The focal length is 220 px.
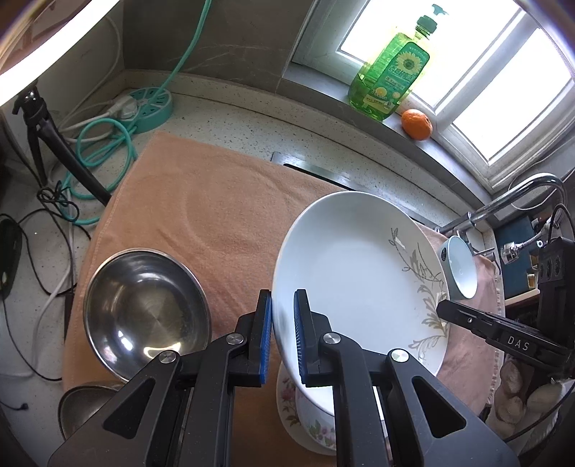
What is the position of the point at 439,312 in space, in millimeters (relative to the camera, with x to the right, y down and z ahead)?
(146, 69, 161)

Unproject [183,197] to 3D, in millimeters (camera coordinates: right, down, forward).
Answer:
(-116, -48, 234)

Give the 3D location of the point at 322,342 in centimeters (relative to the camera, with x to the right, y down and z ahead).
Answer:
(1.4, 3.8, 7.4)

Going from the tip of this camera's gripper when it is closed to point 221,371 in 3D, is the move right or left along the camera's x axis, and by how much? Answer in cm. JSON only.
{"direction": "left", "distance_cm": 1.9}

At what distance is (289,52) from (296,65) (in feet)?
0.361

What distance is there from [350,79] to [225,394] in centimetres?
54.5

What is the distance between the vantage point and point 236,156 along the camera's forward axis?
281 millimetres

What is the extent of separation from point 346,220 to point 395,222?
53 mm

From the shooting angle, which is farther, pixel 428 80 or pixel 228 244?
pixel 428 80

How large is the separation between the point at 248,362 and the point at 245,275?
0.158 m

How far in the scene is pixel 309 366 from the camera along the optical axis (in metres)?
0.067

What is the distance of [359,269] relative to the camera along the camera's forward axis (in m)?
0.165

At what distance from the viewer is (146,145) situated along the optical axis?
23.4cm

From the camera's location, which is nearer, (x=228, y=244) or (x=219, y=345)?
(x=219, y=345)

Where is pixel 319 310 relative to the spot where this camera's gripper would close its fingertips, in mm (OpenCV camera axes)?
(24, 14, 13)

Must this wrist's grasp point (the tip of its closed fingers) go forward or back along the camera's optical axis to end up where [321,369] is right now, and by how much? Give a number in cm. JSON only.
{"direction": "back", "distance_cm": 6.5}

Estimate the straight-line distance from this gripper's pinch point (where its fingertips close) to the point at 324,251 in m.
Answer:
0.047

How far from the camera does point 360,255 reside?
6.66 inches

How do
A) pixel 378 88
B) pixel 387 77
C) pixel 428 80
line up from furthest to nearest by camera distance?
pixel 428 80 → pixel 378 88 → pixel 387 77

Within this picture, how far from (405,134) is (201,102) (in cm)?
42.9

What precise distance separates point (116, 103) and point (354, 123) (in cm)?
42.8

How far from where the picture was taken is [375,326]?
151mm

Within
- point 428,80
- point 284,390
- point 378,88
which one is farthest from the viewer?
point 428,80

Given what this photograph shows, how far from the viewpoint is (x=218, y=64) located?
0.987 ft

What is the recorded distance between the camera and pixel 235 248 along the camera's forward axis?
0.761 ft

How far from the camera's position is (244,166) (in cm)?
27.9

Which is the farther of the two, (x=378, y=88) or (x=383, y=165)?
(x=383, y=165)
